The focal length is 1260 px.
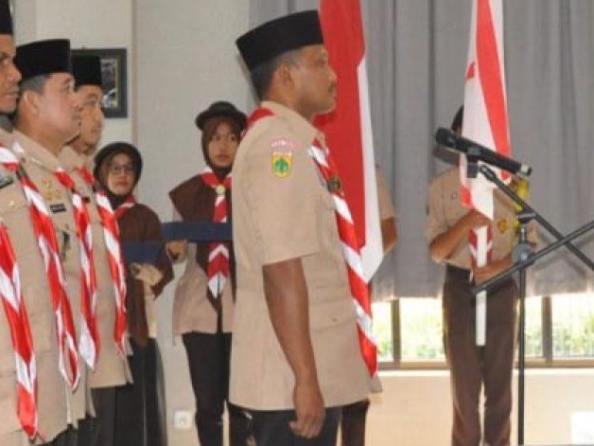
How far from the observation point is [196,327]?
550 cm

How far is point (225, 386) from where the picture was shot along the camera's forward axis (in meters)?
5.56

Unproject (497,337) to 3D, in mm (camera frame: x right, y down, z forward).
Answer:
(903, 514, 5639)

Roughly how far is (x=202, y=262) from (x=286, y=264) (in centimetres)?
249

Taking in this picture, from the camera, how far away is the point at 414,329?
6.35 meters

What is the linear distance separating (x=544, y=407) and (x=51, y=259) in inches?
146

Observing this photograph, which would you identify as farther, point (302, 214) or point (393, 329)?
point (393, 329)

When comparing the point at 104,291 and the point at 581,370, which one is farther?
the point at 581,370

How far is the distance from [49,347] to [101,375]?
763 mm

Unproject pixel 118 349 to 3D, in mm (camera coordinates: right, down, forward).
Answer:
(-544, 387, 3859)

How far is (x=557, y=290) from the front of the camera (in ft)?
20.0

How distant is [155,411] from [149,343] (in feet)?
0.97

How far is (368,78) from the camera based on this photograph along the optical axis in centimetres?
615

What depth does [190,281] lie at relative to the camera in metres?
5.60

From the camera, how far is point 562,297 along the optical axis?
6.28 metres

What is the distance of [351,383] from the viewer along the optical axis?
3.31m

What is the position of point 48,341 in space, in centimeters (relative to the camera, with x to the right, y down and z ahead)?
(-59, 28, 299)

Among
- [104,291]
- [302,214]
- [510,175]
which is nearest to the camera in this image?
[302,214]

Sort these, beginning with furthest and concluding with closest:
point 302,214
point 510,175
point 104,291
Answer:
point 510,175, point 104,291, point 302,214

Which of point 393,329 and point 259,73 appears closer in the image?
point 259,73

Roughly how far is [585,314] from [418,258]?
0.92 meters

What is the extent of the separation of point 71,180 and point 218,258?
6.31ft

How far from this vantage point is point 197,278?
558 cm
